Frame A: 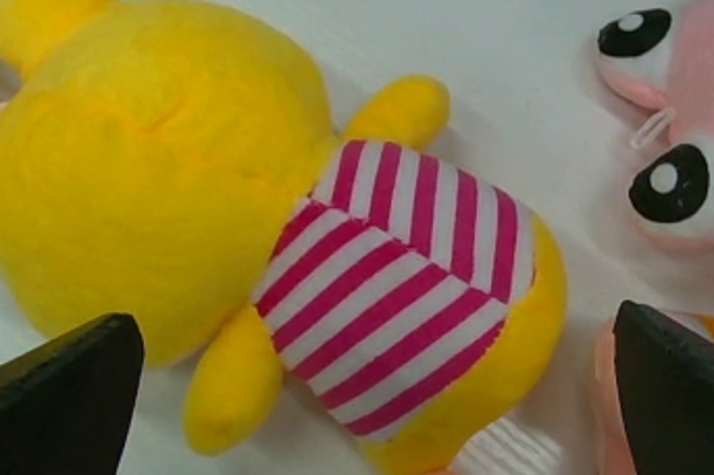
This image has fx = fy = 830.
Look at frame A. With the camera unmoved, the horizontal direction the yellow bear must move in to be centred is right.
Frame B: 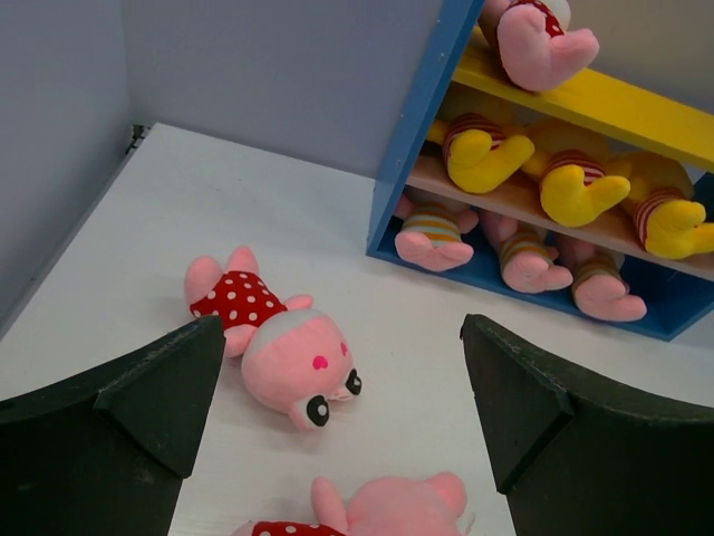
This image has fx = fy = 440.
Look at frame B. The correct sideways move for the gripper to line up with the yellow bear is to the right.
